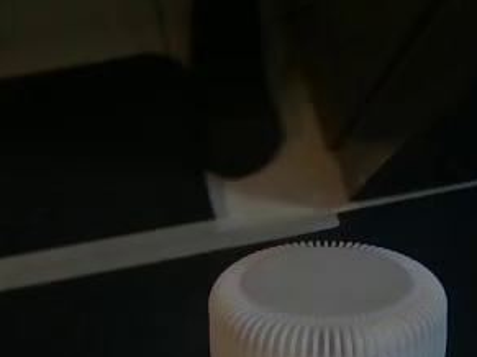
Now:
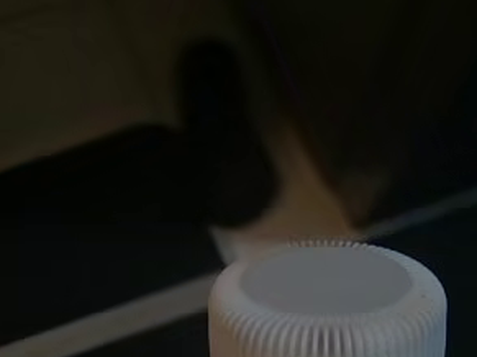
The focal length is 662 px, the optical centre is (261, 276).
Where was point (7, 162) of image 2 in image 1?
[2, 72]
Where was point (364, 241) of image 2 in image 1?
[358, 211]
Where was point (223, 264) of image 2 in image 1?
[214, 215]
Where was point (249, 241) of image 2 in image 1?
[244, 194]
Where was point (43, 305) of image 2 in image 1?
[21, 227]
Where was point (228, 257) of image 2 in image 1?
[220, 209]
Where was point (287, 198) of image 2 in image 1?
[287, 156]
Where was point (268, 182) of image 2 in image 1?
[270, 135]
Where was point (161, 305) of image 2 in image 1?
[142, 245]
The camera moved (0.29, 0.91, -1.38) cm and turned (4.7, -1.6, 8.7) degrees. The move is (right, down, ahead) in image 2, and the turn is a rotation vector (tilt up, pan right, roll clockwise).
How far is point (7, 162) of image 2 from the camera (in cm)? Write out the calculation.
In image 1: (2, 72)
Lens distortion: small
Without the rotation = (2, 72) rotated by (-4.7, 1.6, -8.7) degrees = (5, 170)
Shift in y = 170 - 162 = 8 px, too small to triangulate
Depth by eye ≈ 60.6 cm
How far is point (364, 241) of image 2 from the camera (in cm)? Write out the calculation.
In image 1: (358, 211)
Lens distortion: small
Without the rotation = (358, 211) rotated by (-4.7, 1.6, -8.7) degrees = (369, 250)
Shift in y = 250 - 241 = 9 px, too small to triangulate
Depth by eye ≈ 61.2 cm
